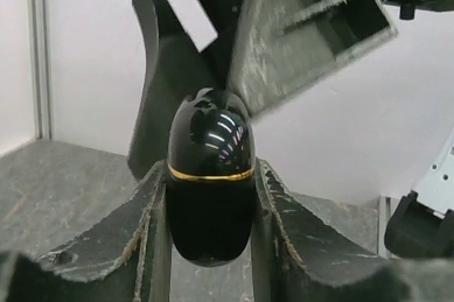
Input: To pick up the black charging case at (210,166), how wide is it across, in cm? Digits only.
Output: 2.4
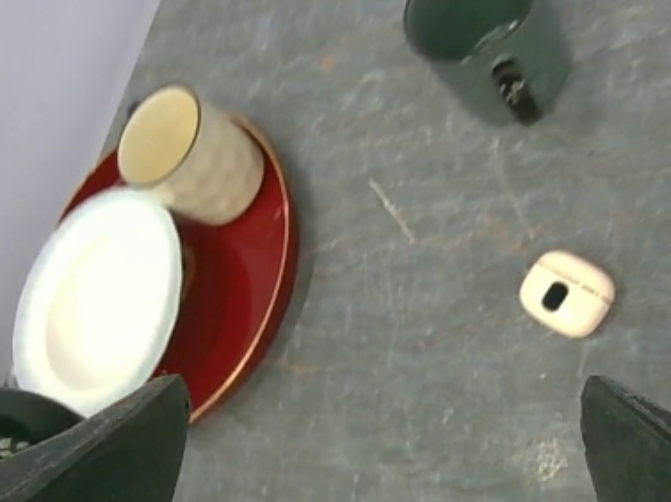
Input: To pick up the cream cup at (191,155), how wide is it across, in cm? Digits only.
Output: 11.6
